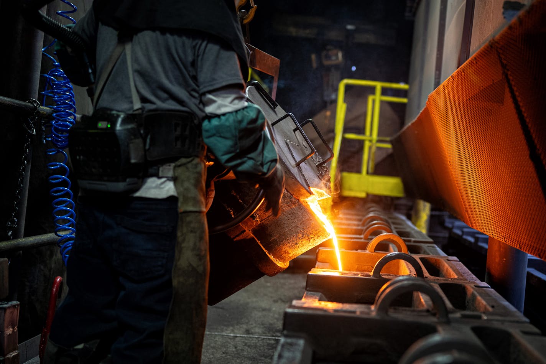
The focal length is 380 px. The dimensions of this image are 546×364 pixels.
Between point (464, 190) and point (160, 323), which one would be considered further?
point (464, 190)

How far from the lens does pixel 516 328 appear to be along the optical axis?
3.42 feet

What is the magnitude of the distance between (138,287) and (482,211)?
62.1 inches

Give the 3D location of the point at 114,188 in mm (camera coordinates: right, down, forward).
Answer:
(-519, 20, 1245)

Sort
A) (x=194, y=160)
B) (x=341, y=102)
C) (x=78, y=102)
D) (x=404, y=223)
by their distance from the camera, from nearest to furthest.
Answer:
(x=194, y=160) → (x=78, y=102) → (x=404, y=223) → (x=341, y=102)

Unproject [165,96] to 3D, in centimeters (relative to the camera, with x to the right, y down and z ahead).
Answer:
(-36, -29, 128)

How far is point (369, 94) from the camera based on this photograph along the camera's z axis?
22.4ft

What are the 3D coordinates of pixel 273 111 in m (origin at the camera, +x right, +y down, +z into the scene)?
(0.00, -0.40, 2.17)

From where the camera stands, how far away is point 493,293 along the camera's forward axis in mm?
1369

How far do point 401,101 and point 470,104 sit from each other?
13.8 ft

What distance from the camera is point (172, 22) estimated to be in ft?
4.11

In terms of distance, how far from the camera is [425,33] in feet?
13.9

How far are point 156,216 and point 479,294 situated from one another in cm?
116

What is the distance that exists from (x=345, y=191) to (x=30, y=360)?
381cm

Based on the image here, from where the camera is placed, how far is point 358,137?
17.1 ft

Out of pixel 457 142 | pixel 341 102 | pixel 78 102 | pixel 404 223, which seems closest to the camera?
pixel 457 142

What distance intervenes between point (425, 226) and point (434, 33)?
7.31 ft

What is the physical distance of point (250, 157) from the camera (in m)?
1.34

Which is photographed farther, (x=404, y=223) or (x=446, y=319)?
(x=404, y=223)

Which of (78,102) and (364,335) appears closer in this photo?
(364,335)

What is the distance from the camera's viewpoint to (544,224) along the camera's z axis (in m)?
1.20

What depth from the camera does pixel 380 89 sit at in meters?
5.39

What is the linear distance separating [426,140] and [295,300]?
1.93 m
